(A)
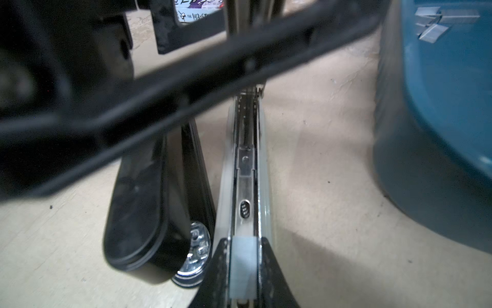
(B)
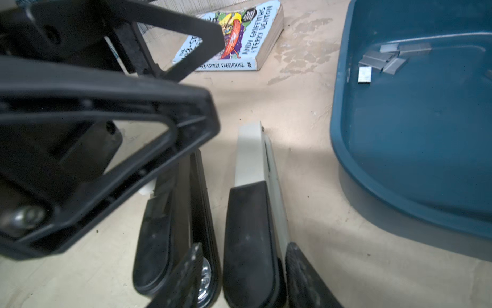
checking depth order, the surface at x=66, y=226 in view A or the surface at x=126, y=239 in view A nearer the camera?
The surface at x=126, y=239 in view A.
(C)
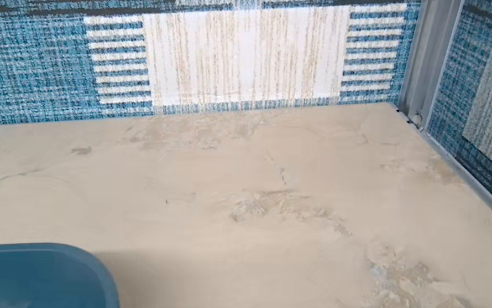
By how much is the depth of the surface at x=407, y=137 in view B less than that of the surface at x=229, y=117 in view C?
30.0 centimeters.
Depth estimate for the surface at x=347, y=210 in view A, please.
Roughly 11.0 centimeters.
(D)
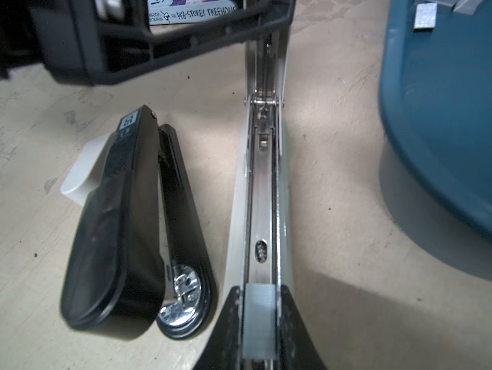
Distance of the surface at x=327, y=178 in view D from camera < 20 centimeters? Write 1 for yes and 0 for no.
1
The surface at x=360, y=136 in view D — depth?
Roughly 12.9 centimeters.
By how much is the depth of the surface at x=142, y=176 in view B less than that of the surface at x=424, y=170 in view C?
31.4 centimeters.
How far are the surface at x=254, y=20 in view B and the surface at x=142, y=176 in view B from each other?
Roughly 35.1 centimeters.
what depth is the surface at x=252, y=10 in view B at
Roughly 33.4 centimeters.
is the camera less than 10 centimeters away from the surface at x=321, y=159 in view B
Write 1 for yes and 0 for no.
0
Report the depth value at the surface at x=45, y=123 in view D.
Roughly 28.9 centimeters.
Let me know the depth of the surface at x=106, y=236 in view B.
Roughly 20.1 centimeters.
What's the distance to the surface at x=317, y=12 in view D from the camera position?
Roughly 19.4 centimeters.
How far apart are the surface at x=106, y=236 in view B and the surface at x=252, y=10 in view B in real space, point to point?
Roughly 40.0 centimeters.
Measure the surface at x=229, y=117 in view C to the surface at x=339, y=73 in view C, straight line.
Roughly 16.4 centimeters.
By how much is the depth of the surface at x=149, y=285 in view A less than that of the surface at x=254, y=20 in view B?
21.0 centimeters.
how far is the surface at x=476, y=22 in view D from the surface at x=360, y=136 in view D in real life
Roughly 10.9 centimeters.
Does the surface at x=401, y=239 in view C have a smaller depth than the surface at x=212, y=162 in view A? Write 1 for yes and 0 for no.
0
